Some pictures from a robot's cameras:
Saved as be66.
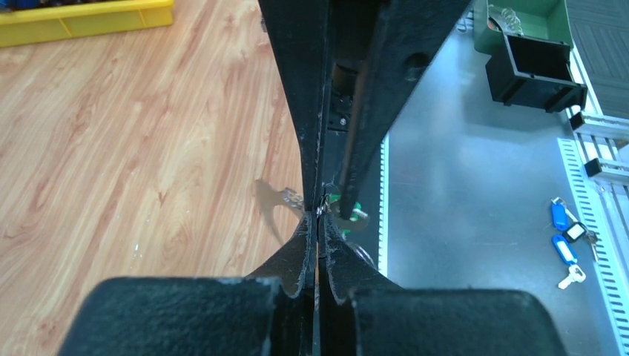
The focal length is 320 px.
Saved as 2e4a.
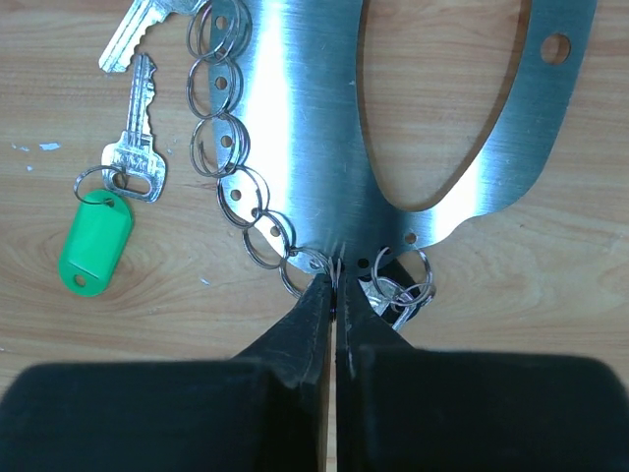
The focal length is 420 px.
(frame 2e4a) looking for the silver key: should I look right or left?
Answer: Left.
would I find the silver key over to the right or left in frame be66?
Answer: Right.
